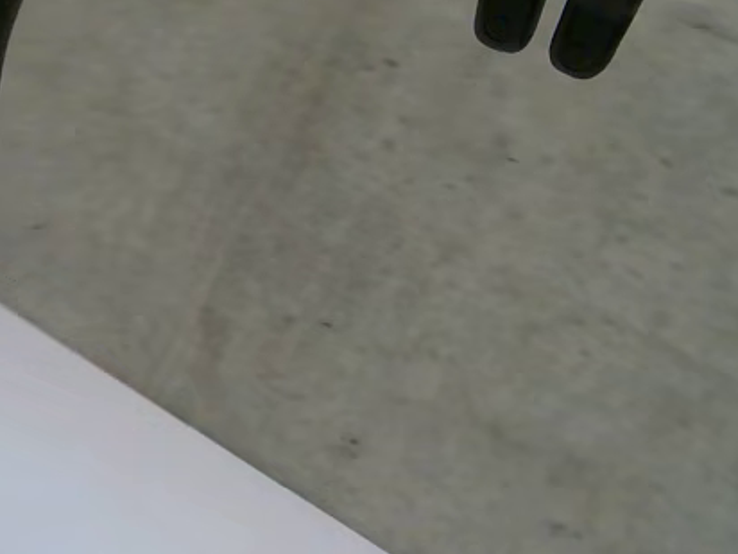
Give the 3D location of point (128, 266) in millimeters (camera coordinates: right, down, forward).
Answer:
(-262, -12, 747)

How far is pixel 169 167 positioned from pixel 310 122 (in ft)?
0.530

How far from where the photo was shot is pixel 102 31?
2.400ft

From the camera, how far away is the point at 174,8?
2.344ft

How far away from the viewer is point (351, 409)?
0.712 m

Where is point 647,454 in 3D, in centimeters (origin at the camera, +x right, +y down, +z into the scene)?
(24.5, 15.6, 66.5)

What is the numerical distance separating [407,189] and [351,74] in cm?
12.6

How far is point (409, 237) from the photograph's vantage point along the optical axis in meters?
0.689

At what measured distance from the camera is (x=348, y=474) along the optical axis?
718 millimetres

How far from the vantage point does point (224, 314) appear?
731 mm

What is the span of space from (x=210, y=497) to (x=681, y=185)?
1.655 feet

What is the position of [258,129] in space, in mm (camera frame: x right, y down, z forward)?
(-113, -151, 708)

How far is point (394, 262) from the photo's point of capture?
0.693 metres

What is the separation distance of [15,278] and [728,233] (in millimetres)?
727

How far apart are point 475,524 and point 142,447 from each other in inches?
12.74

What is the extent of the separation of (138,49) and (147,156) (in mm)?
117

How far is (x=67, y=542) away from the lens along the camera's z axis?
520 mm

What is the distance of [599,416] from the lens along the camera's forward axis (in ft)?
2.200
